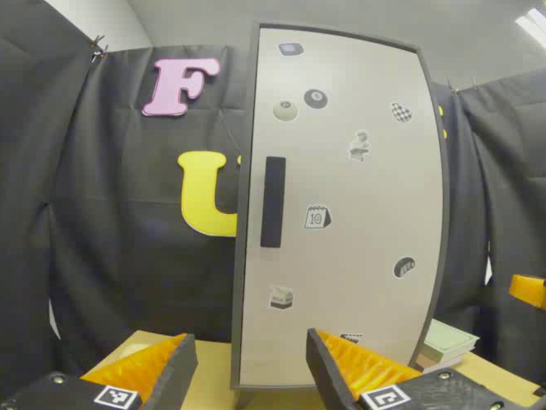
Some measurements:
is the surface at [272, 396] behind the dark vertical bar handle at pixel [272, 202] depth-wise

Yes.

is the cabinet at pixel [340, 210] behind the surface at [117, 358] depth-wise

No.

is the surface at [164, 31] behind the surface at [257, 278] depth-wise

Yes.

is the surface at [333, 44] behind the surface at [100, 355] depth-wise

No.

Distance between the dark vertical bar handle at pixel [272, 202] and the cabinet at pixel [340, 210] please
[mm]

106

